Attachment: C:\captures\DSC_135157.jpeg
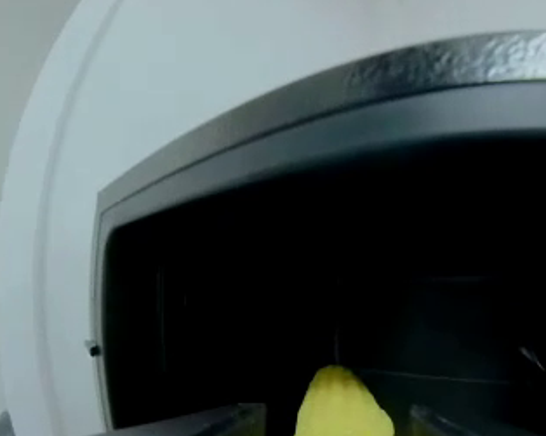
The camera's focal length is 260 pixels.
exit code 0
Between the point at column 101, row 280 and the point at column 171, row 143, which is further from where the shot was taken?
the point at column 101, row 280
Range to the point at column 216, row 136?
about 0.112 meters
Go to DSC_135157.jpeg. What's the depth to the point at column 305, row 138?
about 0.083 meters
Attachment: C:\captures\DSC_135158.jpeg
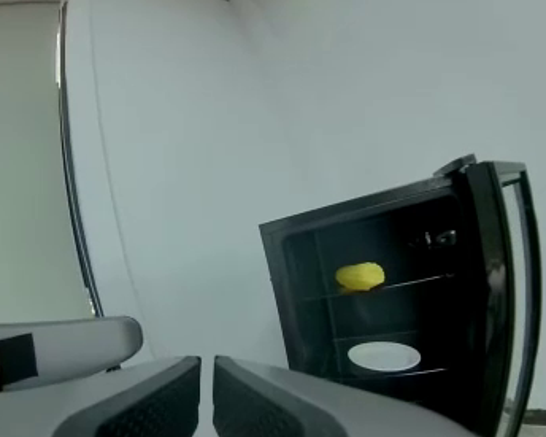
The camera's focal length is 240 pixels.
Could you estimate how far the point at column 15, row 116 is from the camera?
about 0.578 meters
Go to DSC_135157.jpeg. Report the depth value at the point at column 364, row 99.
about 0.072 meters
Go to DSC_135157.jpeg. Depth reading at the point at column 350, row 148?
about 0.073 meters
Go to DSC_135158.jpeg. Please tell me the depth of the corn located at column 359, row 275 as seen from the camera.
about 0.453 meters
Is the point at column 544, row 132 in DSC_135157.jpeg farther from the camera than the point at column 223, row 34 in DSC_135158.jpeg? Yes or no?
no
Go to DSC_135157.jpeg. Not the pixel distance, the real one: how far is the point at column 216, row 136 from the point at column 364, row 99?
about 0.063 meters
